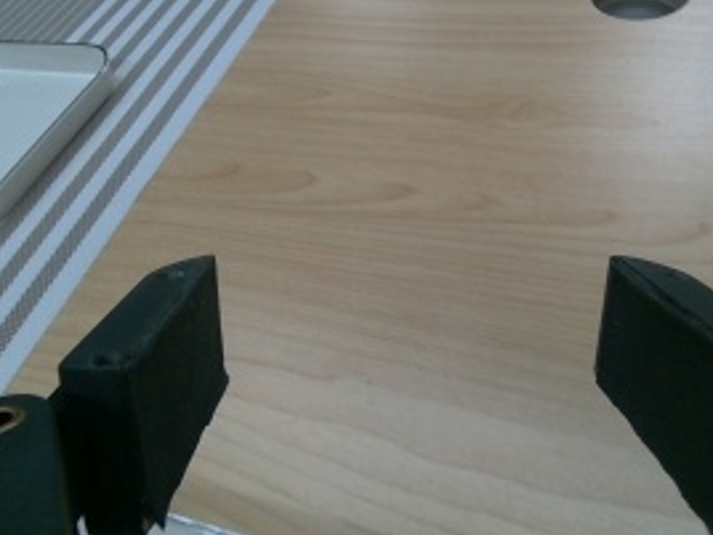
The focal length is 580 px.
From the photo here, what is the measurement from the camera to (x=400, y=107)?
29.5 cm

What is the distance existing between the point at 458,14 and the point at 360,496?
0.273m

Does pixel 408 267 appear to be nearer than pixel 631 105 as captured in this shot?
Yes

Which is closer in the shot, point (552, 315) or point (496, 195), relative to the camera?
point (552, 315)

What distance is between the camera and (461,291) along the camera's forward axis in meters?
0.223

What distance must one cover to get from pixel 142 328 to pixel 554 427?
0.150m

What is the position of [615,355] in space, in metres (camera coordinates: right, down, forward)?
(0.043, 0.014, 0.094)

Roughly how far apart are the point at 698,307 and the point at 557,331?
13.0 centimetres

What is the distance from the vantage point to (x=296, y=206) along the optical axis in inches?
10.56

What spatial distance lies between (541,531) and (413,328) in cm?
8.0

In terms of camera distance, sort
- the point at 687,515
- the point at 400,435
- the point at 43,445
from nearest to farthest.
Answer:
1. the point at 43,445
2. the point at 687,515
3. the point at 400,435

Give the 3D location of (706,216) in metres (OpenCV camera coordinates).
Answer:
(0.135, -0.020, 0.220)

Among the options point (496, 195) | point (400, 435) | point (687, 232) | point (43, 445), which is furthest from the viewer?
point (496, 195)

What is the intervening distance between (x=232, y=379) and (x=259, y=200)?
0.092 meters

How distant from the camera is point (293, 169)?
0.284 m

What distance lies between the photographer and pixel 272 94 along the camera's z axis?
1.063ft

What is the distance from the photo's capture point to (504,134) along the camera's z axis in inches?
10.56

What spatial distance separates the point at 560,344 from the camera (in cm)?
20.2

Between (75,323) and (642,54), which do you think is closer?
(75,323)

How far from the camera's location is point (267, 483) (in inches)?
7.65

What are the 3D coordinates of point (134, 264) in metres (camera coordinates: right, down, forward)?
(-0.102, -0.001, 0.267)

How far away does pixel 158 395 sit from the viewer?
74 mm

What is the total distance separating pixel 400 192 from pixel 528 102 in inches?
3.19
